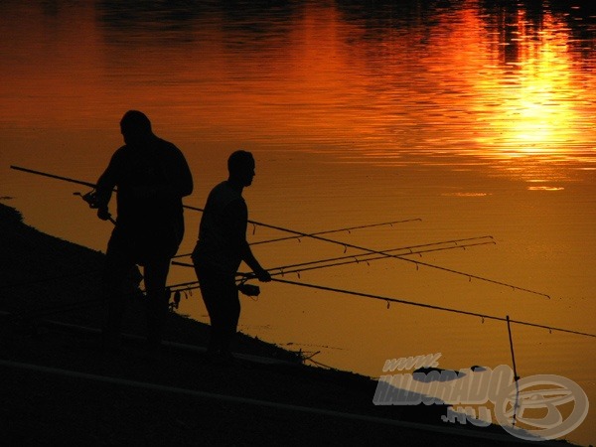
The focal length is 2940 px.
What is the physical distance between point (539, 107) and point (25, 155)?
15402 mm

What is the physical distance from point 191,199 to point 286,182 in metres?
2.79

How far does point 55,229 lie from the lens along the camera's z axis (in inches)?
1286

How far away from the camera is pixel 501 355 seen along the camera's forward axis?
2294cm

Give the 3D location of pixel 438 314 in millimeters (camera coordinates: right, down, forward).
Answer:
(1216, 786, 25406)

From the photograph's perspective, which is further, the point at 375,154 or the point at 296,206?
the point at 375,154

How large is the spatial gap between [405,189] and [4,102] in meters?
20.8

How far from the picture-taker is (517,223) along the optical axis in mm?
33187

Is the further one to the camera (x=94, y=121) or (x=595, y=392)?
(x=94, y=121)

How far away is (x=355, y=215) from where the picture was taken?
3400 centimetres

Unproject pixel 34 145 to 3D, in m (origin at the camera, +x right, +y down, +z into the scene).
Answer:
(-4.07, -1.20, 45.28)

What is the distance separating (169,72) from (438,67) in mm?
9455

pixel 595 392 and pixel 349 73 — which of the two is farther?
pixel 349 73

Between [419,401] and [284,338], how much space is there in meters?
7.93

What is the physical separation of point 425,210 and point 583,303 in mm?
8180

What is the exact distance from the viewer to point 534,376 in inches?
848

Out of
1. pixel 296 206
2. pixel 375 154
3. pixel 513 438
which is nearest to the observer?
pixel 513 438

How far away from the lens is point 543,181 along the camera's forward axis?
38.8 m

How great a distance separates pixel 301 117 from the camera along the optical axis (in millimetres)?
52250

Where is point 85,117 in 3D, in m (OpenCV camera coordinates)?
(-3.76, -1.88, 52.06)

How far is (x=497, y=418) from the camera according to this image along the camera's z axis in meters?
18.9

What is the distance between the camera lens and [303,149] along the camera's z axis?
145 feet

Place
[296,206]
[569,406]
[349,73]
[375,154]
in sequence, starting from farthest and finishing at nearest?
[349,73] > [375,154] > [296,206] > [569,406]
